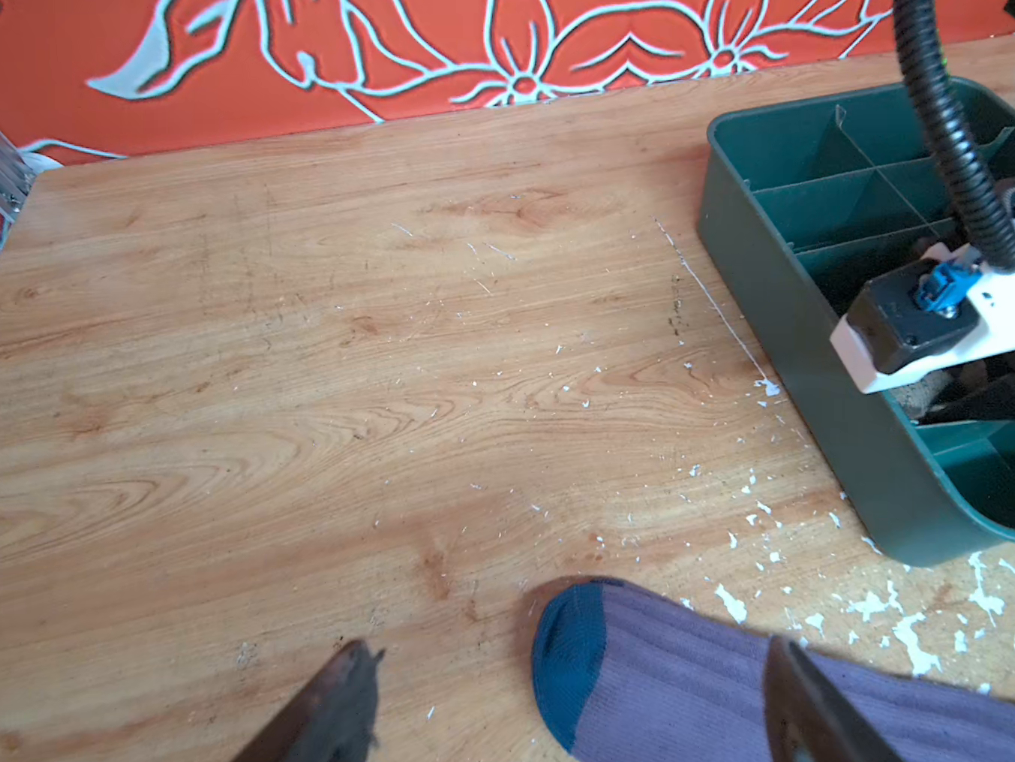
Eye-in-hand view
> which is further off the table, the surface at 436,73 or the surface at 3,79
It's the surface at 3,79.
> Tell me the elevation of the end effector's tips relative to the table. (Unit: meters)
I'd estimate 0.190 metres.
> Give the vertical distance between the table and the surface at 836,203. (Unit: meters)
It's 0.043 metres up.
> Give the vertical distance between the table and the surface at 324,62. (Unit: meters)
It's 0.046 metres up.
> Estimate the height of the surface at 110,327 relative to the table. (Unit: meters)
It's 0.000 metres up.
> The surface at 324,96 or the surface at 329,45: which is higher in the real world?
The surface at 329,45 is higher.
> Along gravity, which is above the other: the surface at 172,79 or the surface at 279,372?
The surface at 172,79 is higher.
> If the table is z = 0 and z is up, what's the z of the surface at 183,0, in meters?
Its height is 0.103 metres.
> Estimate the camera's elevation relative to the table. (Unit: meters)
It's 0.297 metres up.
